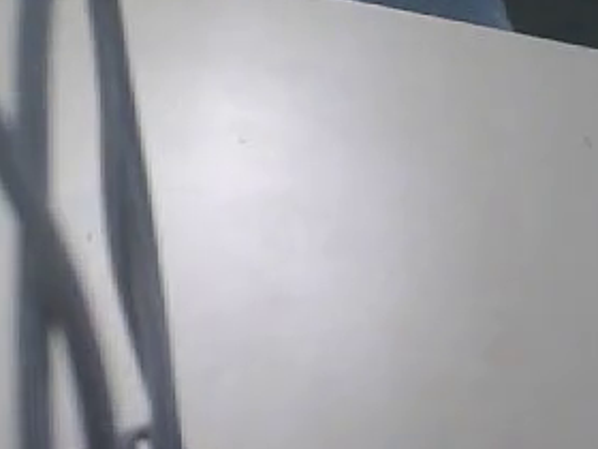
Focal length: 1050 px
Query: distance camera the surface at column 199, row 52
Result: 62.5 centimetres.
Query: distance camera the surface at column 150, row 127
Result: 54.8 centimetres.
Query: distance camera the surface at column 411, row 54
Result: 68.2 centimetres.
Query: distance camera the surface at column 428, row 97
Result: 64.1 centimetres.
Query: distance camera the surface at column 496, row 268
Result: 51.8 centimetres.
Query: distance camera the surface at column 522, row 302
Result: 50.1 centimetres.
